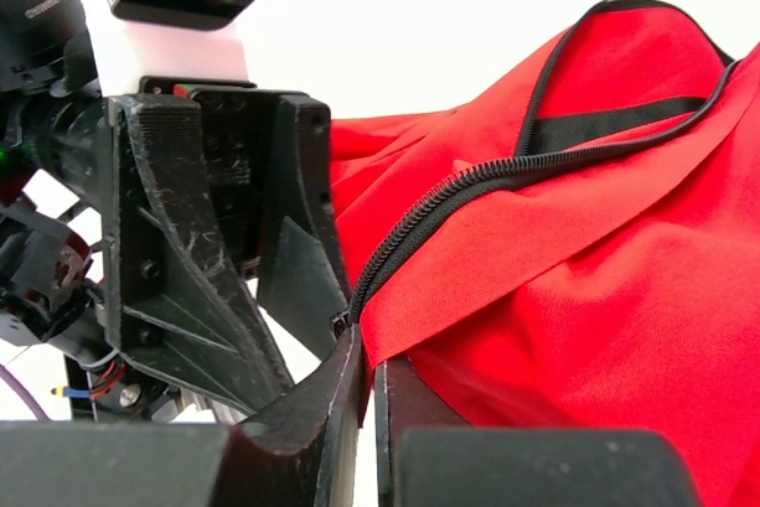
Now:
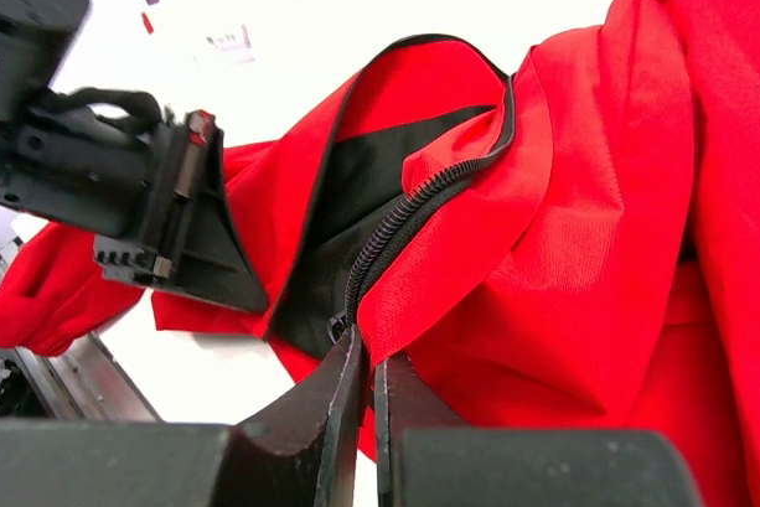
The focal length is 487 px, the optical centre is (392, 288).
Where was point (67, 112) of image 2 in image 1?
moved
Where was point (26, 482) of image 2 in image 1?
on the gripper
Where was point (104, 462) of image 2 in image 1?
on the gripper
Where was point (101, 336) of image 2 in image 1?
hidden
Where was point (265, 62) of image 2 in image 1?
[413, 16]
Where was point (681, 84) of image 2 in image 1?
out of view
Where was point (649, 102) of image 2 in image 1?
out of view
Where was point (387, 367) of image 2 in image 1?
on the gripper
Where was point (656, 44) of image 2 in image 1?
out of view
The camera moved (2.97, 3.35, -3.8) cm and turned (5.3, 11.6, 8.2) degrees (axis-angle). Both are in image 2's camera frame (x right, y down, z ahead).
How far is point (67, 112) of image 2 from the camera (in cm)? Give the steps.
In image 1: it moved, so can't triangulate
Depth by eye ≈ 22.1 cm
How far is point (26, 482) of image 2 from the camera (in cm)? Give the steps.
In image 1: it moves with the camera, so can't triangulate
Depth by eye ≈ 3.1 cm
